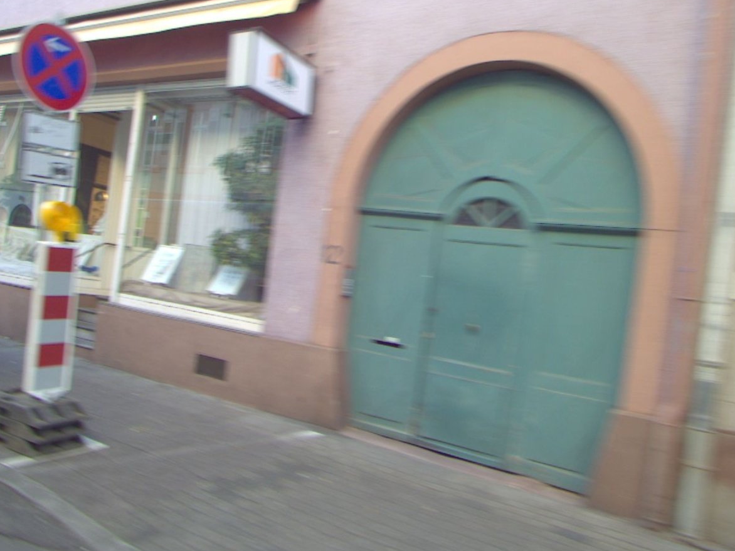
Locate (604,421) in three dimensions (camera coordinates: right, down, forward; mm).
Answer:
(1832, 1086, 4781)

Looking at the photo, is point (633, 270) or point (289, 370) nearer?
point (633, 270)

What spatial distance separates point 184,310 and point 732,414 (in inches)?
216

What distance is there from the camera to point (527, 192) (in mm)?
5259

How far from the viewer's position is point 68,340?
446 centimetres

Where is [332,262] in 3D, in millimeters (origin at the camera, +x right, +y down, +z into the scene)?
(-338, -112, 5871)

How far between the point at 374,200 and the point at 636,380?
2.78m

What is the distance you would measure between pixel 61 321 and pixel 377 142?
3111 millimetres

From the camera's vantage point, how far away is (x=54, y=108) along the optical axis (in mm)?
4399

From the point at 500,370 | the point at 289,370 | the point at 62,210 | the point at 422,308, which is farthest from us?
the point at 62,210

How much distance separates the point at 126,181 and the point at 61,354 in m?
5.30

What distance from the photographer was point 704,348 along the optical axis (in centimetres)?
434

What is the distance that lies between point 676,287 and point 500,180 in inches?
65.4

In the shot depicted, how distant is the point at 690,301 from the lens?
428cm

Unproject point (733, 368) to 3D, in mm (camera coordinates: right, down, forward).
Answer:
(2489, 614, 4240)

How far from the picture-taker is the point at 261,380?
243 inches

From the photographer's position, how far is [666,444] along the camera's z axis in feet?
13.9

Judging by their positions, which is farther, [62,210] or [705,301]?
[62,210]

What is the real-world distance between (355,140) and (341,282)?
131 cm

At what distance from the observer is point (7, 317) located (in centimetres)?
855

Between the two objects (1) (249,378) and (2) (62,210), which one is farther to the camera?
(2) (62,210)

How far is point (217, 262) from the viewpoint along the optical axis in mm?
7009

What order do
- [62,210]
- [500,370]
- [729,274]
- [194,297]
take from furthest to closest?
[62,210]
[194,297]
[500,370]
[729,274]
